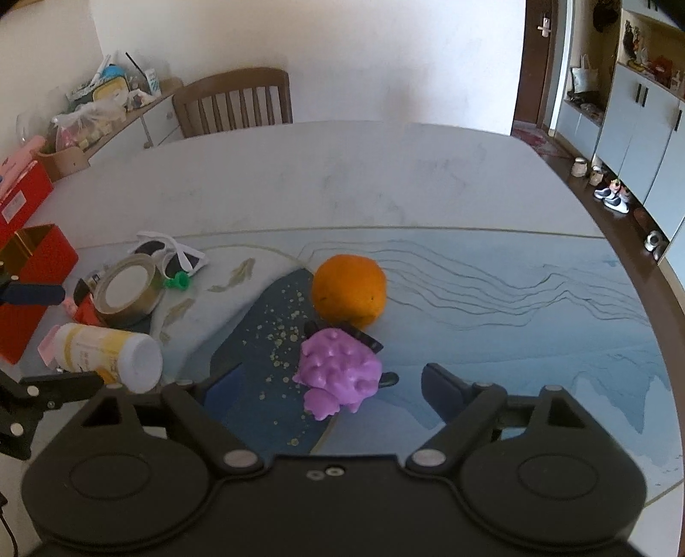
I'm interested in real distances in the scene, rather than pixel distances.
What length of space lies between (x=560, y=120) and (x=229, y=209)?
9.604 ft

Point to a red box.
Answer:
(47, 263)

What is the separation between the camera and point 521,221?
30.3 cm

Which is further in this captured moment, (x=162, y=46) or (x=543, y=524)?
(x=162, y=46)

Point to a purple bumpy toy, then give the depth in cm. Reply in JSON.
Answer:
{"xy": [338, 369], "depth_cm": 16.9}

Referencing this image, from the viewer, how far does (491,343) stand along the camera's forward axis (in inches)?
8.53

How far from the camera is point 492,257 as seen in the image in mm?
272

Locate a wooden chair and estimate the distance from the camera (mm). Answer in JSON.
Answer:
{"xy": [236, 103], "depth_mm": 977}

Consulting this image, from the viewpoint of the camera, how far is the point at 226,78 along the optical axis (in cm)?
88.4

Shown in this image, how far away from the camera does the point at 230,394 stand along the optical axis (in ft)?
0.379

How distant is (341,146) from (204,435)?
1.440 ft

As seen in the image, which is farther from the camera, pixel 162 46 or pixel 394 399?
pixel 162 46

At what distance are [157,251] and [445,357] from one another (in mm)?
302

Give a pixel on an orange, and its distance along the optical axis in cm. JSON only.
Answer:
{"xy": [349, 289], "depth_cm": 20.1}

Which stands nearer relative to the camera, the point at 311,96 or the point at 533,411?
the point at 533,411

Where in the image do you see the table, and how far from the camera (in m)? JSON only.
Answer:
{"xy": [343, 172], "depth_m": 0.381}

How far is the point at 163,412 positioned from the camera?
3.14 inches

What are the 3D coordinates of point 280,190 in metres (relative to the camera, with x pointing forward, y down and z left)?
(0.365, -0.122, 0.065)

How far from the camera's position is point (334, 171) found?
0.382 metres

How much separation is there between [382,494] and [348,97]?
1213 millimetres

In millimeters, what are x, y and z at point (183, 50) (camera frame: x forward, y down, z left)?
(829, -900, 562)

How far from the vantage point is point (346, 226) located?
1.025 ft
